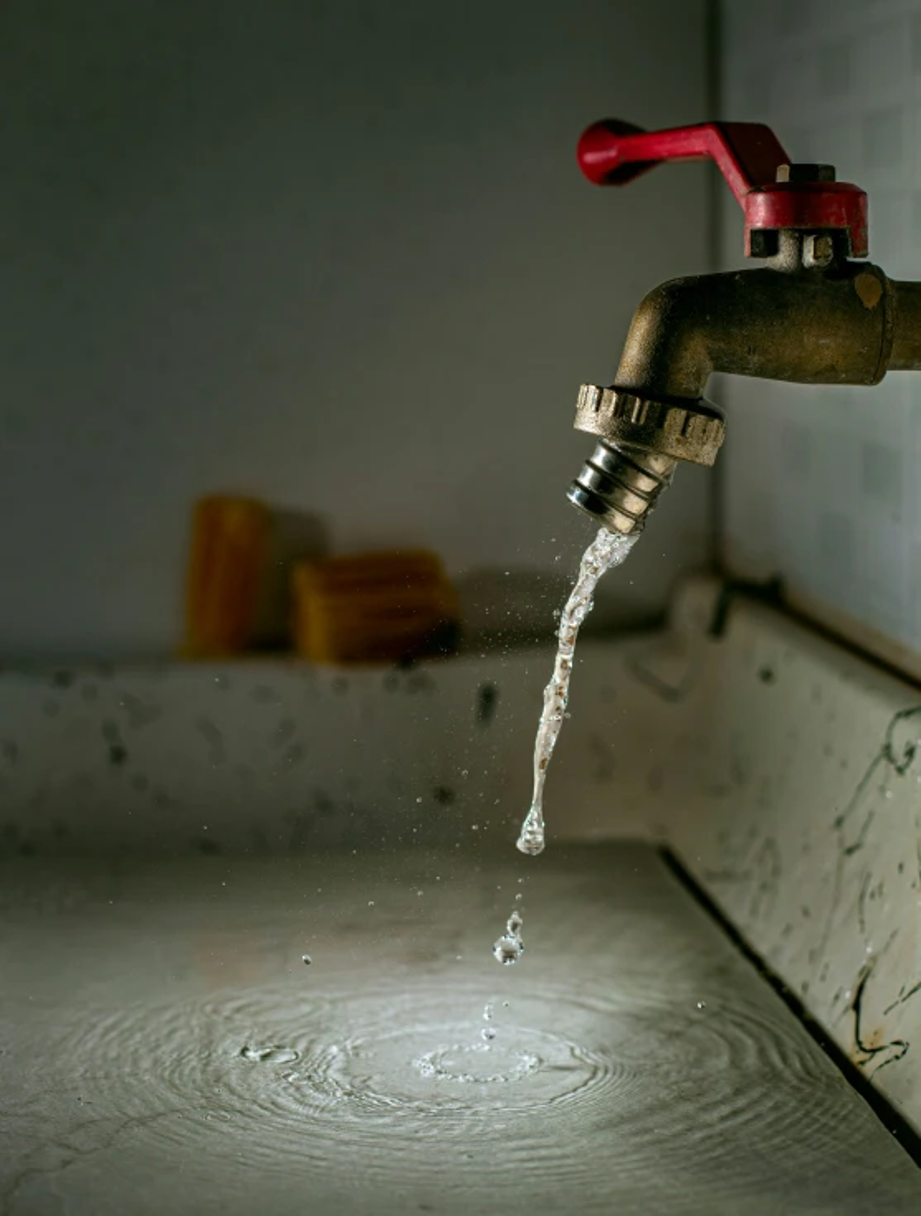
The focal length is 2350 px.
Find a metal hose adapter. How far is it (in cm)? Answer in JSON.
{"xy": [637, 452], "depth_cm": 53.7}
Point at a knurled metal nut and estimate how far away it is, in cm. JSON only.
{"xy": [650, 424], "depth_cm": 53.3}
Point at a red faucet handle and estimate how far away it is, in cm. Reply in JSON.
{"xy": [739, 172], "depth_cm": 55.7}
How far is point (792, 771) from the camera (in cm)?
72.3
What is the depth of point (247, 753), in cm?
82.3
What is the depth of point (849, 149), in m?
0.722
